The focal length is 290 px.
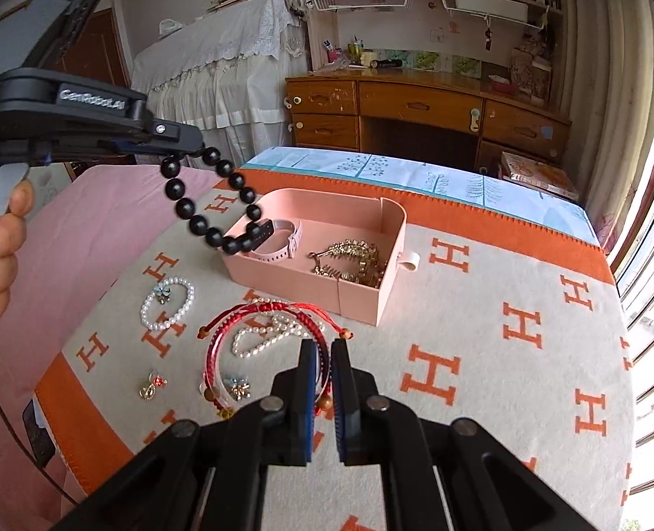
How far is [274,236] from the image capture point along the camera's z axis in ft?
1.152

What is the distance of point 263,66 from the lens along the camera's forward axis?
108.6 cm

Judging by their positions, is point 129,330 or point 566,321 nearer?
point 566,321

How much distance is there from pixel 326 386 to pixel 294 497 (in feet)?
0.385

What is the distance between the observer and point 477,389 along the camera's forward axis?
0.195m

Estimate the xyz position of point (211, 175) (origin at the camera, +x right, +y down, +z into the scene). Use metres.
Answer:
(-0.361, -0.284, 0.813)

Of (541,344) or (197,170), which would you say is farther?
(197,170)

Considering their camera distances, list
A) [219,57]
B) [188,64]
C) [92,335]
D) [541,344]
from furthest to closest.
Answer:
[188,64]
[219,57]
[92,335]
[541,344]

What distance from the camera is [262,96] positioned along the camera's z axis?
3.787ft

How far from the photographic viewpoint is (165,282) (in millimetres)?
309

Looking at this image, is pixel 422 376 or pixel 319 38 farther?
pixel 319 38

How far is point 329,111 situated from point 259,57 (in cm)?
45.4

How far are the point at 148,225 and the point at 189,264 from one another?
45.9 centimetres

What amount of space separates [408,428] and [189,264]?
1.115 feet

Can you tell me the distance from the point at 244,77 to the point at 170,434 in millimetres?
1417

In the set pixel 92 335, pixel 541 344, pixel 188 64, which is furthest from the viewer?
pixel 188 64

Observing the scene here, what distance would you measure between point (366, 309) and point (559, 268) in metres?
0.263

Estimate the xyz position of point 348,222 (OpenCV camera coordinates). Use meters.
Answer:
(0.027, -0.053, 0.348)

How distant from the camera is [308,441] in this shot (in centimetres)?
6.8

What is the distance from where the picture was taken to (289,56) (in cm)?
112.7

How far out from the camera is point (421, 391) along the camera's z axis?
0.663 feet

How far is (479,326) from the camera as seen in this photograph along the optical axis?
0.237 m

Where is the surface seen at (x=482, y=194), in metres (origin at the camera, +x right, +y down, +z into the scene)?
(0.245, -0.113, 0.394)
